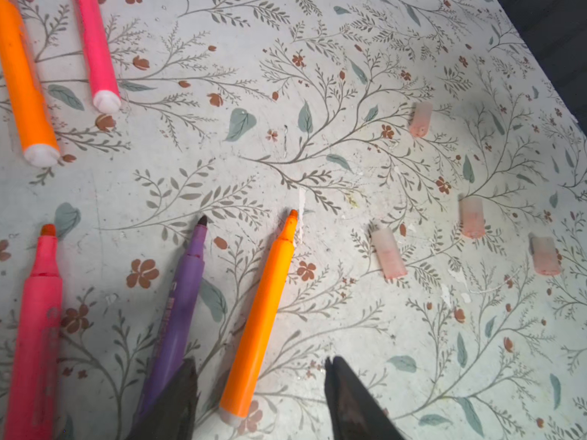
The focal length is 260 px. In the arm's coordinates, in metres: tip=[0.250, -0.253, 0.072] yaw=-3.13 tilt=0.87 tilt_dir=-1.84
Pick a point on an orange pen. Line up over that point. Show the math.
Orange pen: pixel (262, 309)
Going straight down, the gripper lands at: (230, 358)
Error right in the picture ≈ 0.017 m
Error up in the picture ≈ 0.024 m
Picture right, in the arm's axes = (cos(yaw), sin(yaw)) = (cos(-3.13), sin(-3.13)) = (-1.000, -0.012)
Picture up, in the arm's axes = (-sin(yaw), cos(yaw)) = (0.012, -1.000)
Move = error right · picture right + error up · picture up = 0.017 · (-1.000, -0.012) + 0.024 · (0.012, -1.000) = (-0.017, -0.024) m
Target = tip + move = (0.250, -0.253) + (-0.017, -0.024) = (0.233, -0.277) m
Length of the move = √((-0.017)² + (-0.024)²) = 0.029 m
Already lined up (within 0.02 m)? 0.029 ≥ 0.02, so no
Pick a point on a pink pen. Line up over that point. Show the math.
Pink pen: pixel (34, 333)
Going straight down, the gripper lands at: (230, 358)
Error right in the picture ≈ -0.090 m
Error up in the picture ≈ 0.013 m
Picture right, in the arm's axes = (cos(yaw), sin(yaw)) = (cos(-3.13), sin(-3.13)) = (-1.000, -0.012)
Picture up, in the arm's axes = (-sin(yaw), cos(yaw)) = (0.012, -1.000)
Move = error right · picture right + error up · picture up = -0.090 · (-1.000, -0.012) + 0.013 · (0.012, -1.000) = (0.090, -0.012) m
Target = tip + move = (0.250, -0.253) + (0.090, -0.012) = (0.340, -0.265) m
Length of the move = √(0.090² + (-0.012)²) = 0.091 m
Already lined up (within 0.02 m)? 0.091 ≥ 0.02, so no
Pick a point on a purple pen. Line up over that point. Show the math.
Purple pen: pixel (176, 309)
Going straight down, the gripper lands at: (230, 358)
Error right in the picture ≈ -0.031 m
Error up in the picture ≈ 0.022 m
Picture right, in the arm's axes = (cos(yaw), sin(yaw)) = (cos(-3.13), sin(-3.13)) = (-1.000, -0.012)
Picture up, in the arm's axes = (-sin(yaw), cos(yaw)) = (0.012, -1.000)
Move = error right · picture right + error up · picture up = -0.031 · (-1.000, -0.012) + 0.022 · (0.012, -1.000) = (0.031, -0.022) m
Target = tip + move = (0.250, -0.253) + (0.031, -0.022) = (0.281, -0.275) m
Length of the move = √(0.031² + (-0.022)²) = 0.038 m
Already lined up (within 0.02 m)? 0.038 ≥ 0.02, so no
